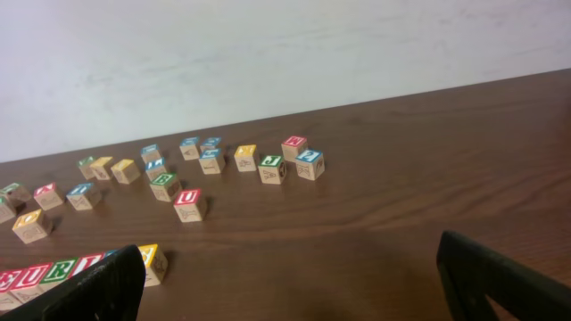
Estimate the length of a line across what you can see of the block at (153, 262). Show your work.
Real size ~ 4.3 cm
Edge pixels: (151, 244), (157, 285)
Size in the image = sqrt((157 - 151)**2 + (285 - 244)**2) = 41 px
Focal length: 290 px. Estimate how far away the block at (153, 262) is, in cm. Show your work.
Distance from the camera = focal length * real size / size in the image = 290 * 4.3 / 41 = 30.4 cm
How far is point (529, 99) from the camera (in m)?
0.491
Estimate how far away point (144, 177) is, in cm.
50.1
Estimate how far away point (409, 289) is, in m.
0.250
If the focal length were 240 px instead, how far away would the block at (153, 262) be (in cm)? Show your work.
Distance from the camera = focal length * real size / size in the image = 240 * 4.3 / 41 = 25.2 cm
